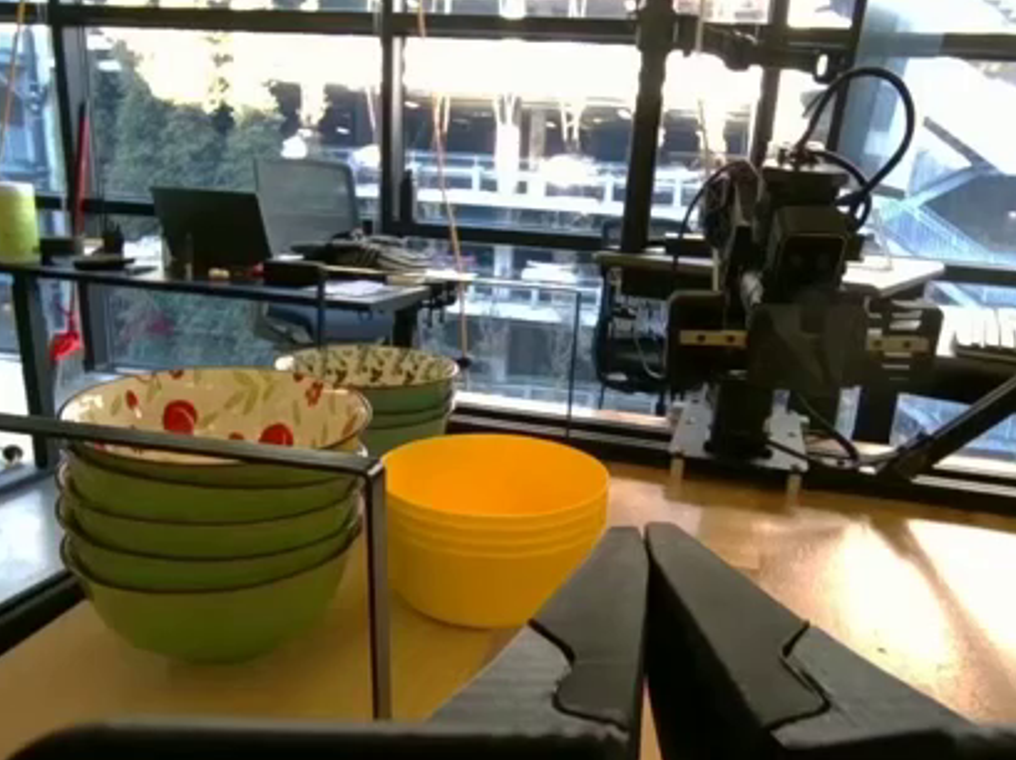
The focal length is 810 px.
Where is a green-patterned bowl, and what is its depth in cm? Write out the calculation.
Position in the image: (140, 497)
Opposite edges: (71, 484), (329, 505)
Apparent span = sqrt((329 - 71)**2 + (505 - 484)**2) = 259 px
Real span ~ 9.4 cm
Depth = focal length * real span / apparent span = 810 * 9.4 / 259 = 29.4 cm
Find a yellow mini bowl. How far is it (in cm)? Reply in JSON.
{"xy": [515, 483], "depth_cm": 45.6}
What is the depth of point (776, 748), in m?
0.057
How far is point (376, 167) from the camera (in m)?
3.235
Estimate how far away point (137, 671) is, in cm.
34.9
